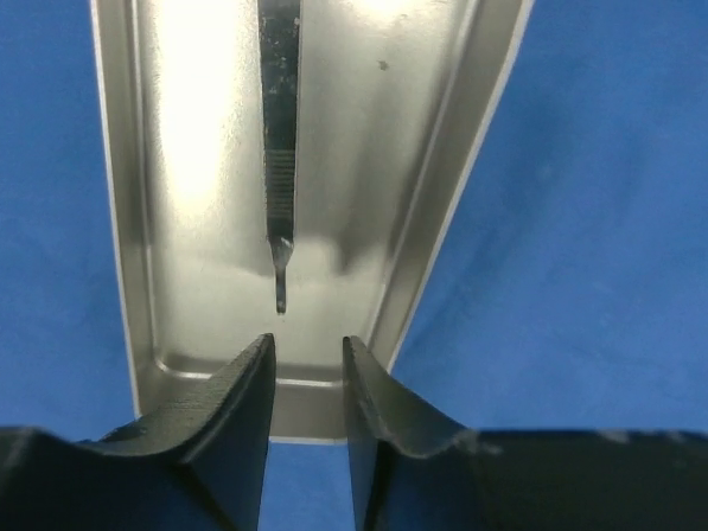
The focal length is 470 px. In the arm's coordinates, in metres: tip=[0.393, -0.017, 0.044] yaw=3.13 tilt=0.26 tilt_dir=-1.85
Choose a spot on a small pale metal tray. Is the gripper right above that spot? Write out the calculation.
Small pale metal tray: at (403, 77)
Spot straight below the gripper: (308, 288)
Error right in the image ≈ 0.028 m
Error up in the image ≈ 0.073 m
Image right, in the arm's axes = (cos(yaw), sin(yaw)) = (cos(3.13), sin(3.13)) = (-1.000, 0.012)
Image up, in the arm's axes = (-sin(yaw), cos(yaw)) = (-0.012, -1.000)
Move = error right × image right + error up × image up = 0.028 × (-1.000, 0.012) + 0.073 × (-0.012, -1.000) = (-0.029, -0.073) m
New position = tip + move = (0.393, -0.017) + (-0.029, -0.073) = (0.364, -0.090) m
Distance to move = √((-0.029)² + (-0.073)²) = 0.079 m
Lined up (within 0.02 m)? 0.079 ≥ 0.02, so no
